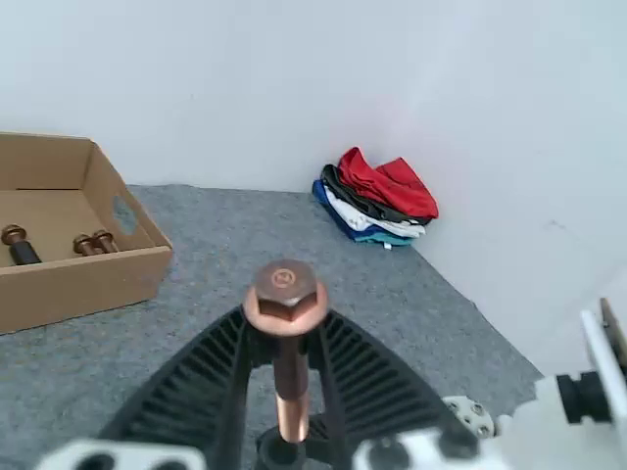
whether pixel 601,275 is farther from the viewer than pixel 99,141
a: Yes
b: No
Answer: a
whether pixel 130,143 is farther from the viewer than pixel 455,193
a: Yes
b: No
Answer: b
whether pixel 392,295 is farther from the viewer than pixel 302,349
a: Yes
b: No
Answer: a
